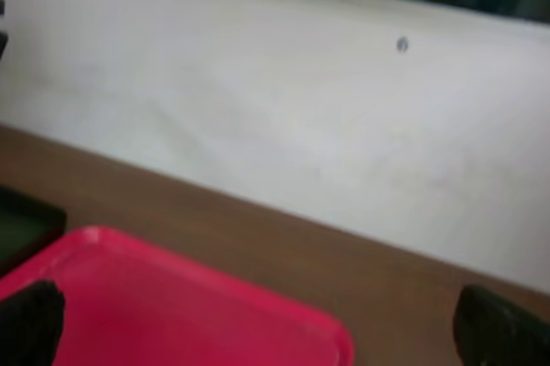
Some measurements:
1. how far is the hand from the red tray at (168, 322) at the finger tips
around 0.446 meters
